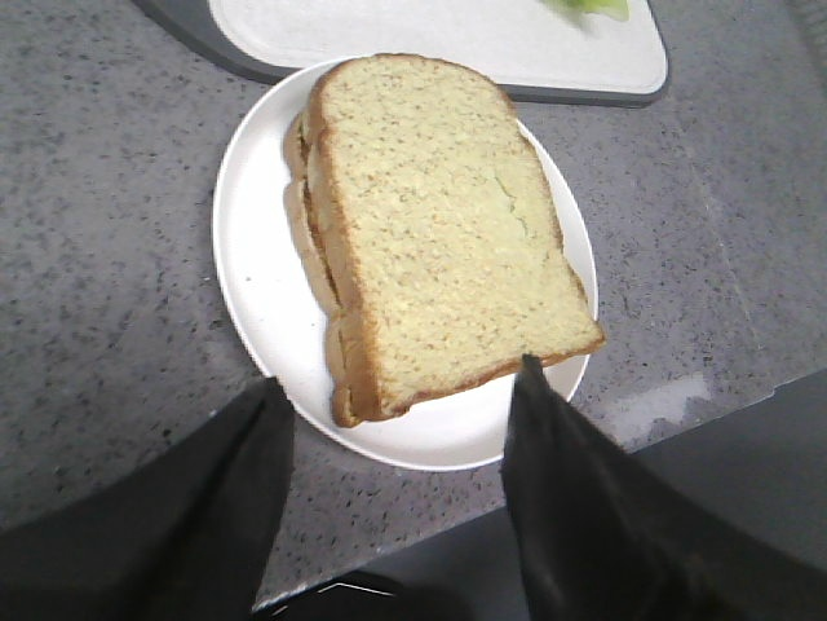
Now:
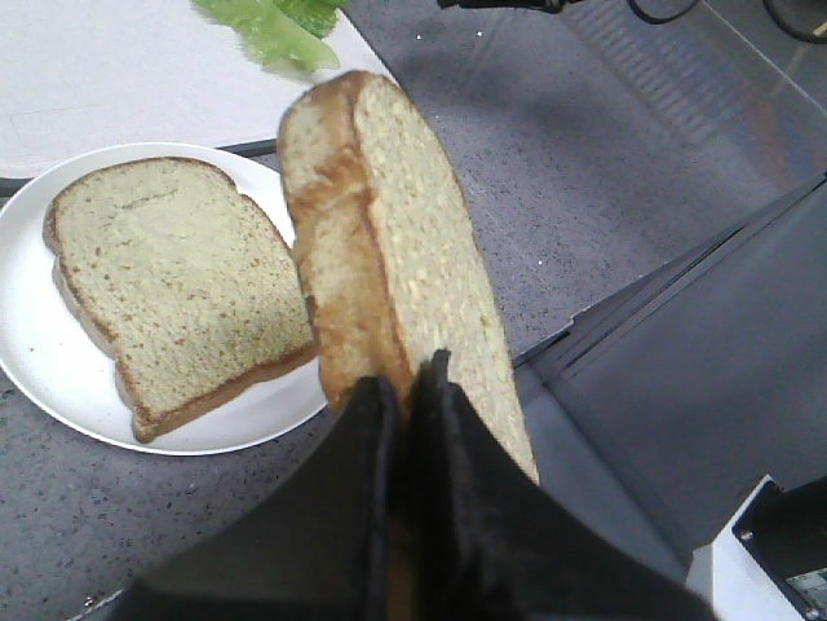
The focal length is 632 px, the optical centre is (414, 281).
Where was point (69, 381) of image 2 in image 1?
[278, 328]
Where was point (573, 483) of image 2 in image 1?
hidden
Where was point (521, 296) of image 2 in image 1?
[731, 349]
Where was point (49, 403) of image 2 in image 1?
[260, 355]
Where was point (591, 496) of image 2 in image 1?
hidden
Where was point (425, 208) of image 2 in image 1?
out of view
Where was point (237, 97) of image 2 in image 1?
[498, 19]
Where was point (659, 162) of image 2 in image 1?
out of view
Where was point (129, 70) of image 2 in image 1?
out of view
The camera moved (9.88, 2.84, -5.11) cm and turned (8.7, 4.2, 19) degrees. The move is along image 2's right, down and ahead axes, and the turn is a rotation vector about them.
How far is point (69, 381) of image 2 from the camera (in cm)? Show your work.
Match in image 1: (278, 328)
Lens distortion: small
Corrected for the turn = (278, 328) rotated by (-8.7, -4.2, -19) degrees = (265, 478)
Shift in x = 265 − 69 = 196 px
Pixels from centre = 265 − 414 = -149 px
Depth = (focal length × move right − pixels from centre × move ahead) ÷ shift = (632 × 9.88 − (-149) × (-5.11)) ÷ 196 = (6244.16 − 761.39) ÷ 196 = 5482.77 ÷ 196 = 28.0 cm
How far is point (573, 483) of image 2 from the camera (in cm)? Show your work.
Match in image 1: hidden, so can't triangulate
Depth ≈ 142.9 cm
